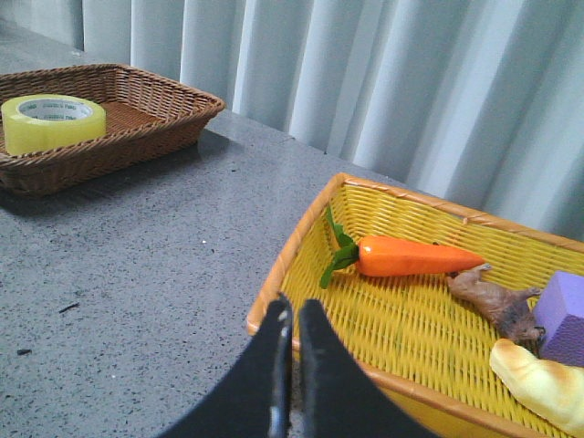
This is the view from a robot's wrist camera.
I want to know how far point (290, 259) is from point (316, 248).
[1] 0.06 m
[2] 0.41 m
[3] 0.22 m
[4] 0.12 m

1

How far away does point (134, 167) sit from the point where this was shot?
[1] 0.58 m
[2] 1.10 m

1

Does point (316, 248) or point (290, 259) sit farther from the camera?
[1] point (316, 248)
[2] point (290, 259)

1

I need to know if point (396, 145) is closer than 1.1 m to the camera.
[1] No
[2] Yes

2

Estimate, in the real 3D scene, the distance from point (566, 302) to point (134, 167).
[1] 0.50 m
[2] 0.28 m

1

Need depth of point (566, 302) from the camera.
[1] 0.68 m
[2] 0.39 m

2

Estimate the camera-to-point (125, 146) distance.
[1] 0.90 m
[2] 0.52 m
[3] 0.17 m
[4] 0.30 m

2

